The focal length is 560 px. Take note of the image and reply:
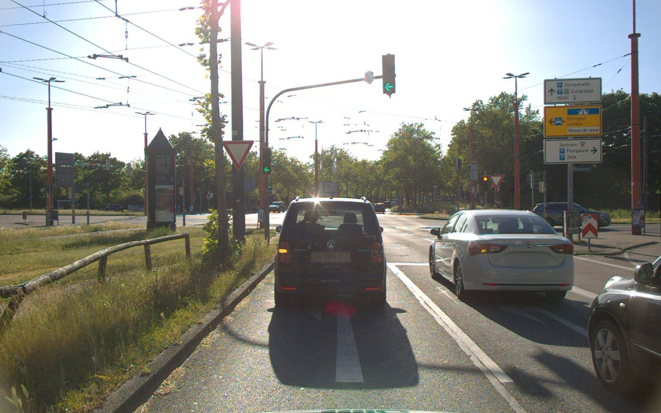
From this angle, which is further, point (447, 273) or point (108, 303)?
point (447, 273)

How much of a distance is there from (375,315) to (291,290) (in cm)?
125

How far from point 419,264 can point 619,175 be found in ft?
197

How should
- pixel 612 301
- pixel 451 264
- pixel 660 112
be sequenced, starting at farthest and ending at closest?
pixel 660 112 → pixel 451 264 → pixel 612 301

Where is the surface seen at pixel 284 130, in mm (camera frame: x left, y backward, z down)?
(3731, -40298, -5042)

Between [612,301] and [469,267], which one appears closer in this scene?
[612,301]

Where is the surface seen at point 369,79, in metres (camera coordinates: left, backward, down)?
(-1.03, -17.10, -3.63)

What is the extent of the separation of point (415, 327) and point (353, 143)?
99.6 ft

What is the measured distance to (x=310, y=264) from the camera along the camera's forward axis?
7.99 m

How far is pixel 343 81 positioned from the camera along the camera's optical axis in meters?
17.5

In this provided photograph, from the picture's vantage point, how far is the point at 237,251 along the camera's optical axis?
12.7 metres

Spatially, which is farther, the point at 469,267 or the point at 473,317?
the point at 469,267

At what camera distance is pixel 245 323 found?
7390 millimetres

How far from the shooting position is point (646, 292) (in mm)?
4372

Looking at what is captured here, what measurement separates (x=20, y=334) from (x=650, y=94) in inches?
2943

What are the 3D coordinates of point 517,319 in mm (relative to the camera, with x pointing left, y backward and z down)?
(-2505, -7646, 1520)

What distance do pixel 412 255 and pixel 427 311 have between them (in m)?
9.43

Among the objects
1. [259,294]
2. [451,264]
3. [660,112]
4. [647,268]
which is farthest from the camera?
[660,112]

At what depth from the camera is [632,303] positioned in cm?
452

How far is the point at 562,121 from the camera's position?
22.4 m

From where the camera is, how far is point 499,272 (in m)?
8.44

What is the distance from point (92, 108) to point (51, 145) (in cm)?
3209

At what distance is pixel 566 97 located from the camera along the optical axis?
2234cm
